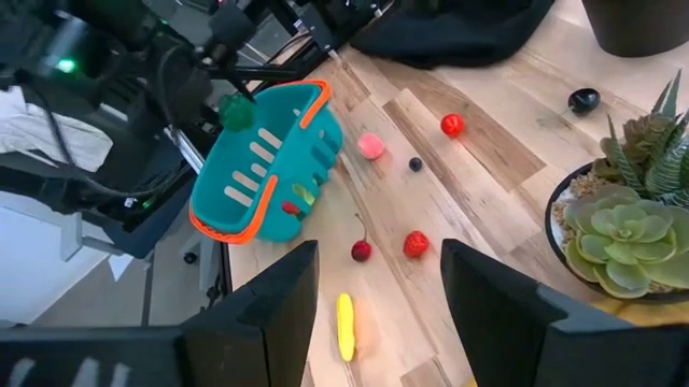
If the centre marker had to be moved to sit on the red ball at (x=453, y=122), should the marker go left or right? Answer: right
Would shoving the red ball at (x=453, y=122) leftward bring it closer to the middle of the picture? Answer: yes
